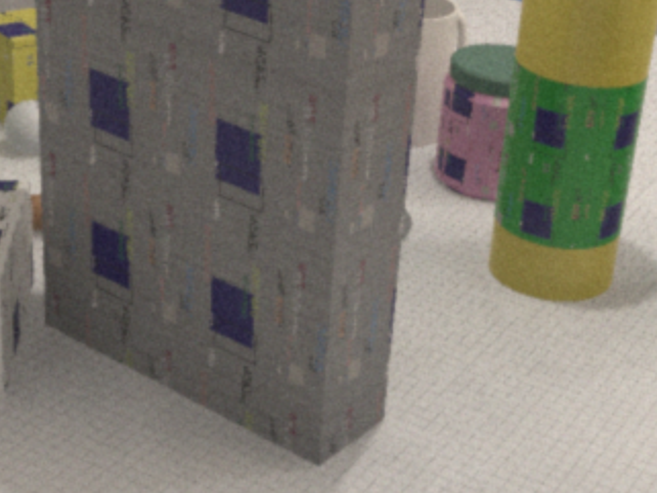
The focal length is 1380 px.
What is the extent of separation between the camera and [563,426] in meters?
0.789

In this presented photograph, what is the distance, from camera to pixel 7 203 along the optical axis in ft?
2.747

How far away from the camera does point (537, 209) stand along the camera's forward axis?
0.892 m

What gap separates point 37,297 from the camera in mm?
885

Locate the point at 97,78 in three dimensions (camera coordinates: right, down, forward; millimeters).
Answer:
(-122, -89, 751)

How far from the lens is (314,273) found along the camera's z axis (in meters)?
0.697

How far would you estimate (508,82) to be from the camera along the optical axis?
1.001 metres

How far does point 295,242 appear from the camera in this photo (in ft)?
2.290

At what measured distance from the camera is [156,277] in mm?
776

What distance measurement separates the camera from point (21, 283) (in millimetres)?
842
